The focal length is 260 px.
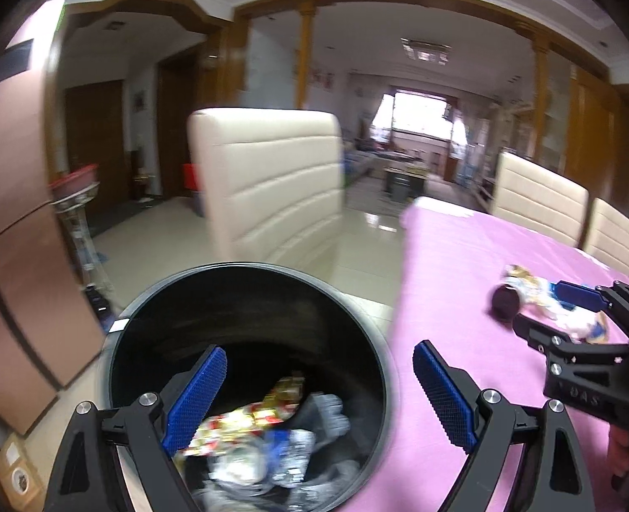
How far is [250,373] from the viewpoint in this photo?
27.9 cm

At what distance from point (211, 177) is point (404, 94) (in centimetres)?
580.1

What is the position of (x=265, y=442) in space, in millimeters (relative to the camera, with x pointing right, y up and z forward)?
(-60, -218, 243)

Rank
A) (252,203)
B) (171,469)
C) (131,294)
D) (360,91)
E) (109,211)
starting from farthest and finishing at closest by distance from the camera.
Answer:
(360,91) → (109,211) → (131,294) → (252,203) → (171,469)

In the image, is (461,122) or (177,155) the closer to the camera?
(177,155)

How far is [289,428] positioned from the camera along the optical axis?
0.850 ft

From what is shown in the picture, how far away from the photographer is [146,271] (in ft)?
5.296

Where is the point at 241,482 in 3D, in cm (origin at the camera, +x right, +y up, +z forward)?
(-8.6, -25.6, 20.1)

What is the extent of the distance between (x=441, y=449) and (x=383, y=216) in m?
2.689

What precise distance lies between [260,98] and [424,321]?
288.6 cm

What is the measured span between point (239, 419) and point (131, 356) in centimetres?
18.5

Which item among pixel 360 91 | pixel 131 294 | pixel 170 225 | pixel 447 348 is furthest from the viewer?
pixel 360 91

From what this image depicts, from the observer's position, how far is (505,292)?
0.216 meters

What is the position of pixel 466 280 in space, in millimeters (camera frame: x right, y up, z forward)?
(203, -30, 301)

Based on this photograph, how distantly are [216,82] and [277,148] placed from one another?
2359 millimetres

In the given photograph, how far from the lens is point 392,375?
0.169 m

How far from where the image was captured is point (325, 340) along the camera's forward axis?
238mm

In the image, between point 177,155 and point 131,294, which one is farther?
point 177,155

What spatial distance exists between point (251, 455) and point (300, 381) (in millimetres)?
114

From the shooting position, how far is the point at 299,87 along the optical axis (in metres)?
1.918

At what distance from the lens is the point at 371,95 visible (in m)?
4.790

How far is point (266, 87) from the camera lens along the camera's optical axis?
238.5 centimetres

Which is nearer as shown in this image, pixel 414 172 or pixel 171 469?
pixel 171 469
